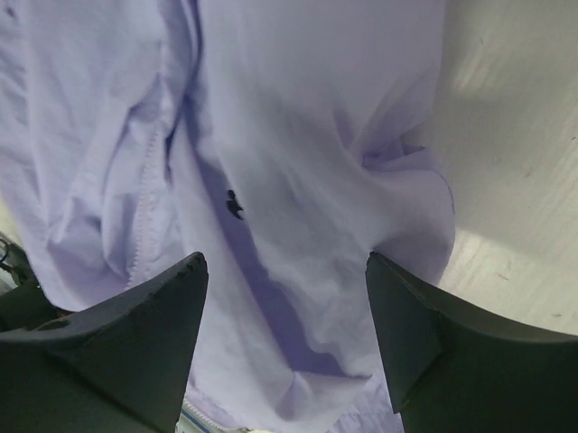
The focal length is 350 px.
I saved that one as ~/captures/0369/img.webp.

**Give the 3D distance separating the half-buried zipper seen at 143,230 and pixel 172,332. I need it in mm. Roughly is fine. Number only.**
126

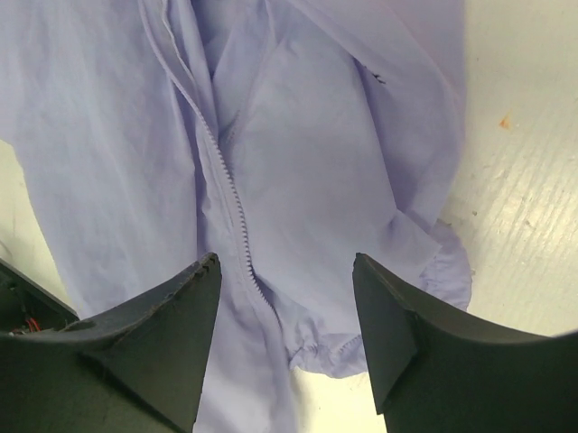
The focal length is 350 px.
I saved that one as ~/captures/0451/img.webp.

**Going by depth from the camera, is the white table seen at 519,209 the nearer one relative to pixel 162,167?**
yes

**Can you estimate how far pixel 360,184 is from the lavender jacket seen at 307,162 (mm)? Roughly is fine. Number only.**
35

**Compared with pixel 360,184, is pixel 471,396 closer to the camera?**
yes

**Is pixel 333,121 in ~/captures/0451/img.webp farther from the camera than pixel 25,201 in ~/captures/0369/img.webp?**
no

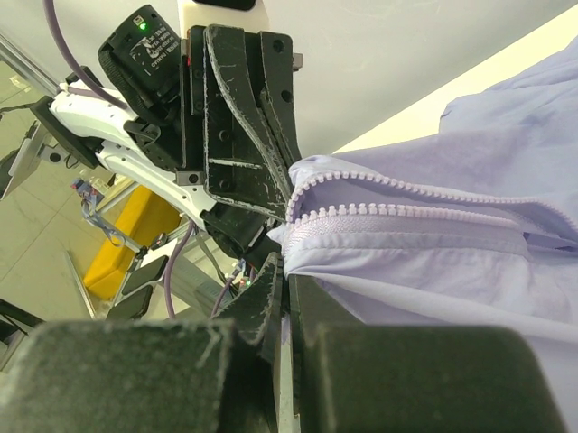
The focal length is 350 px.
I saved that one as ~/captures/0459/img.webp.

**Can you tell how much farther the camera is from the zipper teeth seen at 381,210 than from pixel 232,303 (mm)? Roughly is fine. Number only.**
35

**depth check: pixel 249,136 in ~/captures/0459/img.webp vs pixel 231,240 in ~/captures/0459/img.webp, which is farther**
pixel 231,240 in ~/captures/0459/img.webp

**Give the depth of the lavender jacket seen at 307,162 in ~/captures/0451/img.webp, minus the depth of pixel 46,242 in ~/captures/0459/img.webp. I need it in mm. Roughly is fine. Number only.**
-2419

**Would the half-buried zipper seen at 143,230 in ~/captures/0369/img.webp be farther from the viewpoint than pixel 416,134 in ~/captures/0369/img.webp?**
yes

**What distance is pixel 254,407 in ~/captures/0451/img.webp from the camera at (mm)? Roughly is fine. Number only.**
283

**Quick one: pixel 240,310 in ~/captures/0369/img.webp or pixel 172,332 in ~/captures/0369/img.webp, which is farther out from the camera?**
pixel 240,310 in ~/captures/0369/img.webp

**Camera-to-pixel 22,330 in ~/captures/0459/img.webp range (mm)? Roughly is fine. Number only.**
2304

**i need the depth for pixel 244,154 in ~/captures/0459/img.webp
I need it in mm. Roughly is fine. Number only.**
205

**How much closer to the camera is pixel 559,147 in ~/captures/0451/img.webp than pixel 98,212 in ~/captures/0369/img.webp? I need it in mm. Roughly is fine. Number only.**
37

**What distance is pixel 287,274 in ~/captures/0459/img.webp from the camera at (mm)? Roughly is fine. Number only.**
118

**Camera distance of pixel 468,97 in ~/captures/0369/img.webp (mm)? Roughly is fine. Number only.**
143

